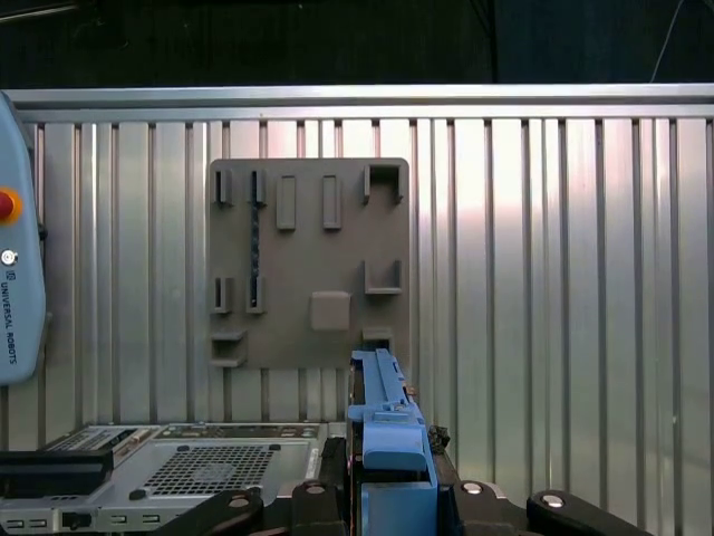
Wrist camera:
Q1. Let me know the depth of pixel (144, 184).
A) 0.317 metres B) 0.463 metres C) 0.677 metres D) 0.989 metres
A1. B) 0.463 metres

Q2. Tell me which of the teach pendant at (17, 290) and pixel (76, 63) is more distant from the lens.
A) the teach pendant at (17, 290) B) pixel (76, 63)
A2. B) pixel (76, 63)

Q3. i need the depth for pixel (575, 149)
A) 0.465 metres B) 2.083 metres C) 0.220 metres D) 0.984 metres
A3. A) 0.465 metres

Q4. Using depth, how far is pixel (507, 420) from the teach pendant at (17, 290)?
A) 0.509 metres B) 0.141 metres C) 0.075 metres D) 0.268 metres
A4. A) 0.509 metres

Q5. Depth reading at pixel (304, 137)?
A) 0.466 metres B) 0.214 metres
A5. A) 0.466 metres

